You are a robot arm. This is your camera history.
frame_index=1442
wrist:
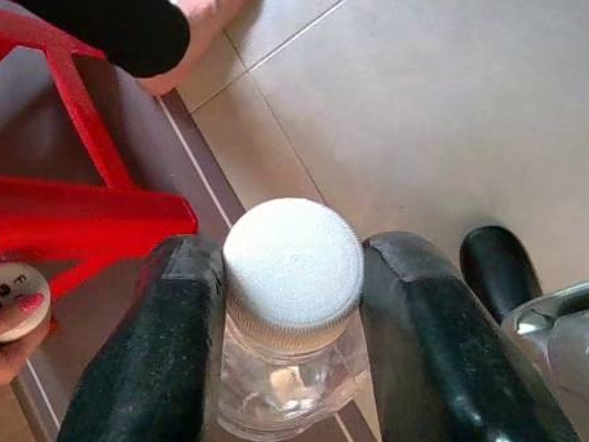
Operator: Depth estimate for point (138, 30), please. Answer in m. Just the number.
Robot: 0.510
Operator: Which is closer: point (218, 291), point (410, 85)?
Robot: point (218, 291)
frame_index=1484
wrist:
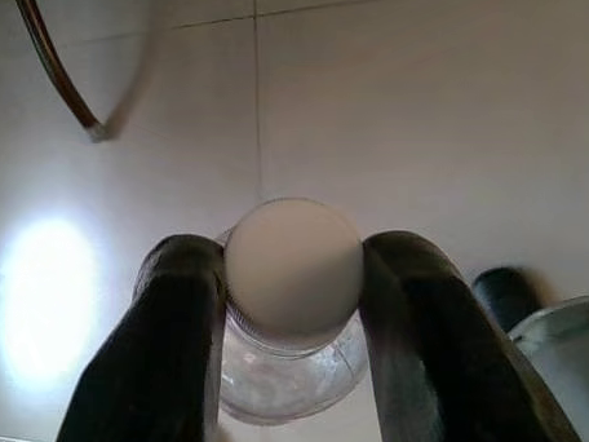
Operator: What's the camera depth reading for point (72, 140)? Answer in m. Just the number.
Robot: 0.724
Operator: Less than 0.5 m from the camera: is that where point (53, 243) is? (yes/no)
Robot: No
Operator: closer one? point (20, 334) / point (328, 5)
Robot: point (328, 5)
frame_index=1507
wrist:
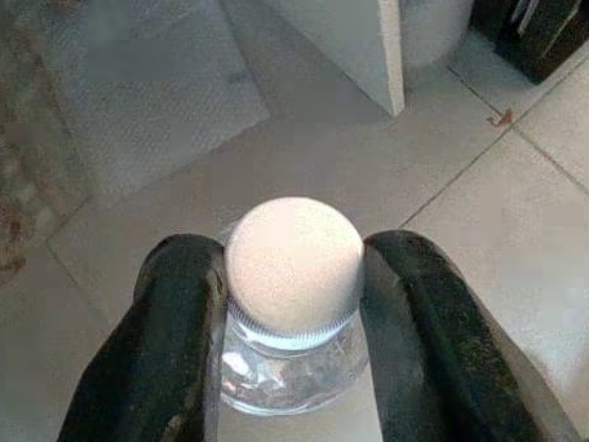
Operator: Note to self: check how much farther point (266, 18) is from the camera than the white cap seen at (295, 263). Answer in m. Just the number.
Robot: 0.630
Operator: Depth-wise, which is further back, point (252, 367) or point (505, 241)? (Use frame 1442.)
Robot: point (505, 241)
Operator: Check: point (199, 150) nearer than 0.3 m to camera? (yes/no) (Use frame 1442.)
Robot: No
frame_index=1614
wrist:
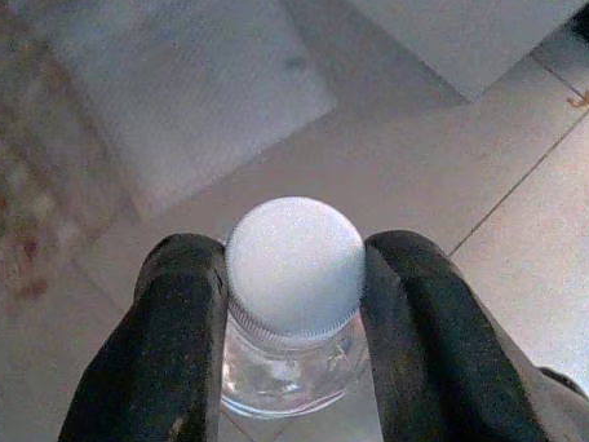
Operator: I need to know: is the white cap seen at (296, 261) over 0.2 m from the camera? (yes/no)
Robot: No
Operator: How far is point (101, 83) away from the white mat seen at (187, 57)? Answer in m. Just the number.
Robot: 0.122
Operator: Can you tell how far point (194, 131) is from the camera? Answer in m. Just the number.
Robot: 0.674
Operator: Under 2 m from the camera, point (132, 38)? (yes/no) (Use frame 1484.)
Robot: Yes
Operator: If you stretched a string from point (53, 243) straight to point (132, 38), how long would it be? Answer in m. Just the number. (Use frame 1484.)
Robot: 0.310
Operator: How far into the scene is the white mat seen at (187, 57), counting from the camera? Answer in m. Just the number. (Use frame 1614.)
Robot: 0.675
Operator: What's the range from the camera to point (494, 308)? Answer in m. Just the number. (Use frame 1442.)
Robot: 0.585
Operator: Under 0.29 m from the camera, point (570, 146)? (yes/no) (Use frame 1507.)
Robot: No
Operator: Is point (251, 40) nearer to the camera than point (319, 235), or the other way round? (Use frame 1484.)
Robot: point (319, 235)
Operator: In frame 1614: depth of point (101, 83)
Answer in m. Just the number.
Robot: 0.684
